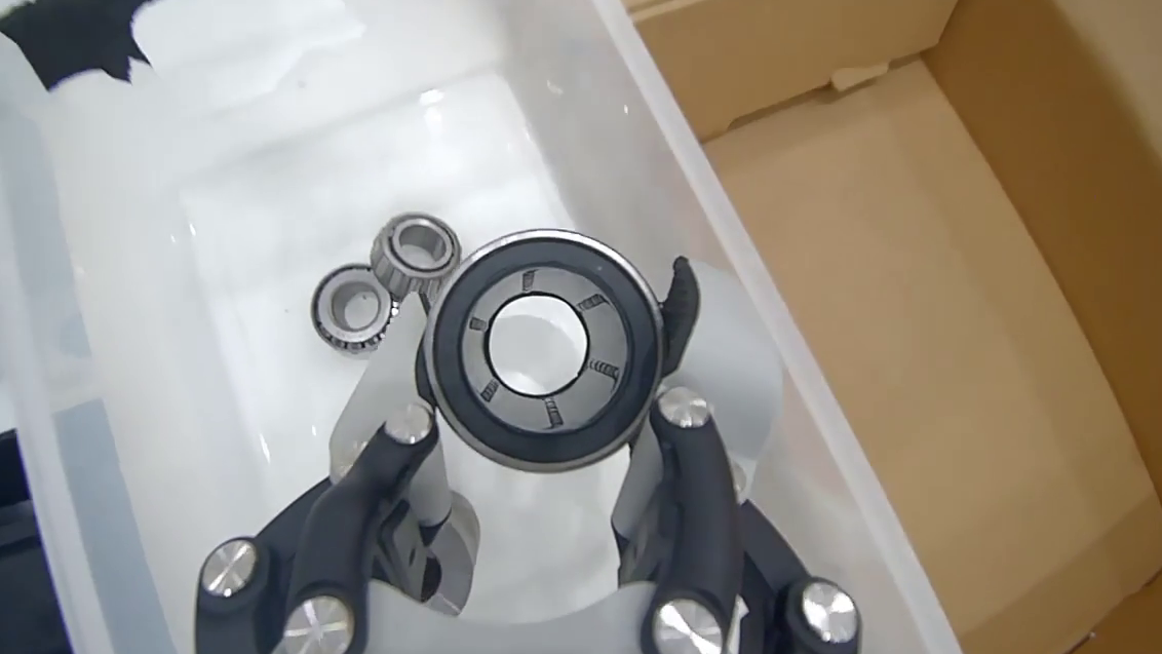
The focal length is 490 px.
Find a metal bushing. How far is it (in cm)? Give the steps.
Position in the image: (416, 248)
Edges: (389, 291), (439, 218)
Apparent span = sqrt((439 - 389)^2 + (291 - 218)^2) = 88 px
True span: about 3.7 cm
Depth = focal length * true span / apparent span = 490 * 3.7 / 88 = 20.6 cm
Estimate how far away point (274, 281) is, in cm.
21.9
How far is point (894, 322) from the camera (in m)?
0.220
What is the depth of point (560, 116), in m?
0.206
